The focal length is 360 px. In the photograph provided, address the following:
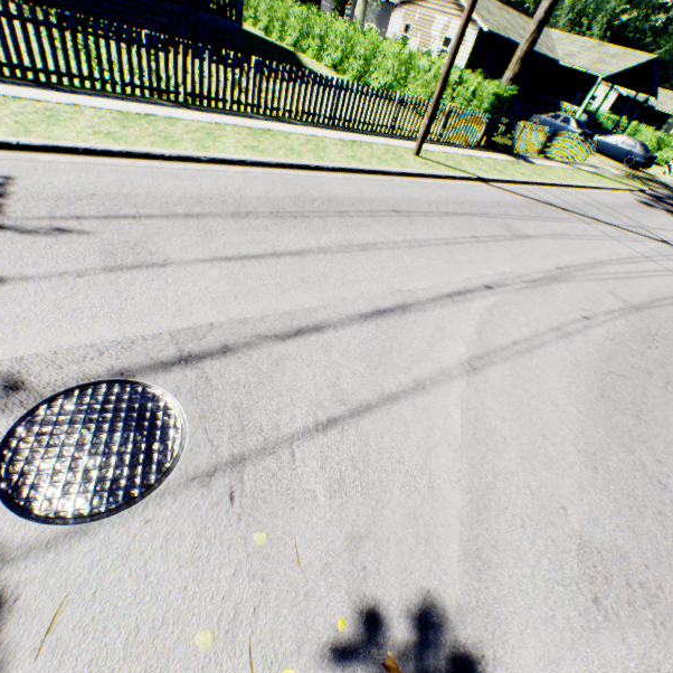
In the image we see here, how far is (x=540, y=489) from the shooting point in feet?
10.7

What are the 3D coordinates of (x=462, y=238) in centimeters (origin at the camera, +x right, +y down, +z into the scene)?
(259, -201, 731)

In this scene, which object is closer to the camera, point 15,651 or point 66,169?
point 15,651

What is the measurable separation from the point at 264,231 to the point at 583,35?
9026 centimetres

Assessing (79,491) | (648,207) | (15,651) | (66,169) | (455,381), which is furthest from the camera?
(648,207)

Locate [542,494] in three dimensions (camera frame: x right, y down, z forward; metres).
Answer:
(1.87, 1.44, 3.21)

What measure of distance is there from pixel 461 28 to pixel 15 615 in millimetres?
12623

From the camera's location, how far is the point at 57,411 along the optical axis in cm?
271

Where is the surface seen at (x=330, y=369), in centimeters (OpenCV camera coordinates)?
(-6, 34, 370)

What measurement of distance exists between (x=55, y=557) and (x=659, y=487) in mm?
5184

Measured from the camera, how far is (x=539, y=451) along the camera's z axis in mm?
3584

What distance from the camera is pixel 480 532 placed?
9.20 ft

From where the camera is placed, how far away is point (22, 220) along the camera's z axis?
424 cm

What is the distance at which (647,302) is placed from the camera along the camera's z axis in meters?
7.37

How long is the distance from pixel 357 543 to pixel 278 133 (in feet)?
30.9

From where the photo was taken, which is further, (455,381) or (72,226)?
(72,226)

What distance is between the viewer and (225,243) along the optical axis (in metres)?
4.96

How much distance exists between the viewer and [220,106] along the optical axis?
389 inches

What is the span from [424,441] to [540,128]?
19.0m

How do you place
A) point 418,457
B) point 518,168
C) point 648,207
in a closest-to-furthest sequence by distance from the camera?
point 418,457 < point 518,168 < point 648,207

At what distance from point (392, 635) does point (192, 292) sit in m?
3.58

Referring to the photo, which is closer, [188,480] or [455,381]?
[188,480]

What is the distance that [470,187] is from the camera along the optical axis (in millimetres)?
10490
